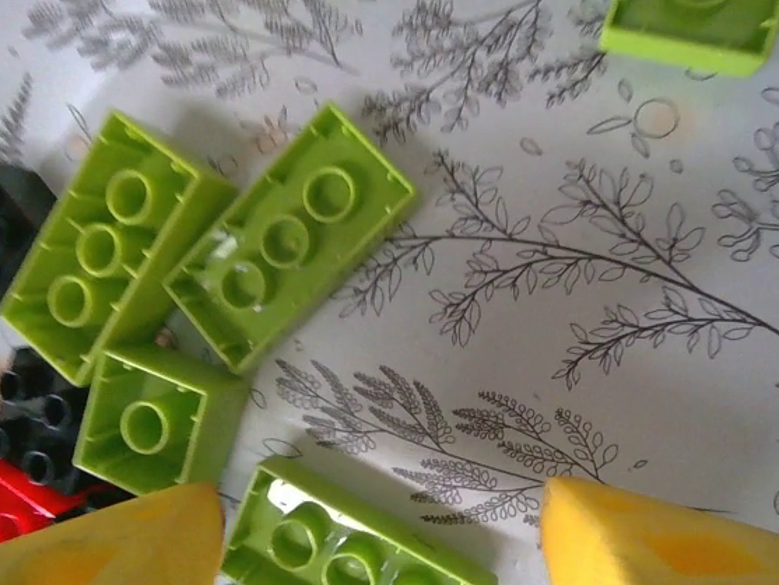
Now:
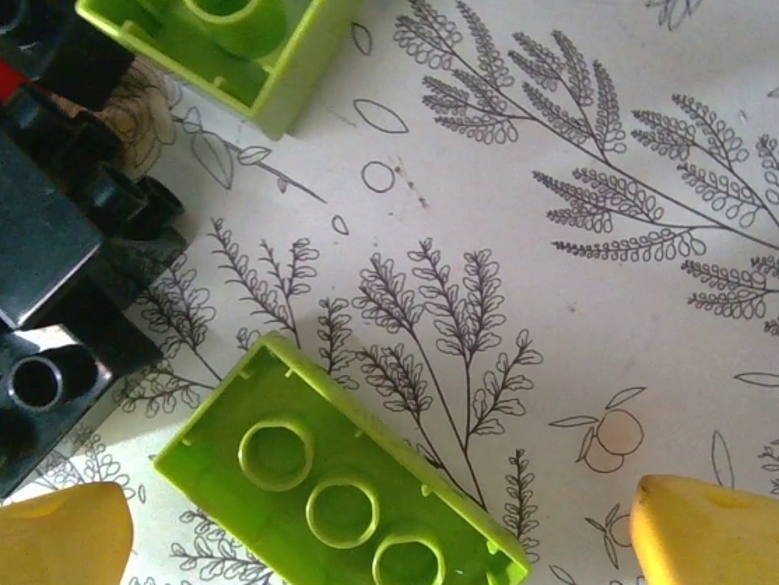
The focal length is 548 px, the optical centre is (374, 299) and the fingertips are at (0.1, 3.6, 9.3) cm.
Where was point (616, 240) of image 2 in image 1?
[466, 508]
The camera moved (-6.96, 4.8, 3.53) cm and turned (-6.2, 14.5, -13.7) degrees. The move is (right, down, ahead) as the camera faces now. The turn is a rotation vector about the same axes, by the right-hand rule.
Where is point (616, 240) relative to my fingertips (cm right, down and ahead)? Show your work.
Match in image 1: (466, 508)
Lens distortion: small
Without the rotation = (466, 508) rotated by (6.2, -14.5, 13.7) degrees = (283, 442)
Shift in x = 283 - 616 = -333 px
Pixels from centre = 283 - 374 = -91 px
Depth = (focal length * move right - pixels from centre * move ahead) / shift = (548 * (-6.96) - (-91) * 3.53) / (-333) = (-3814.08 - (-321.23)) / (-333) = -3492.85 / (-333) = 10.5 cm
Right of the camera = (x - centre x) * depth / focal length = (616 - 374) * 10.5 / 548 = 4.6 cm
Down from the camera = (y - centre y) * depth / focal length = (240 - 299) * 10.5 / 548 = -1.1 cm
Offset = (right, down, depth) - fingertips = (4.6, -1.1, 10.5) - (0.1, 3.6, 9.3) = (4.5, -4.7, 1.2) cm
Between the fingers? no
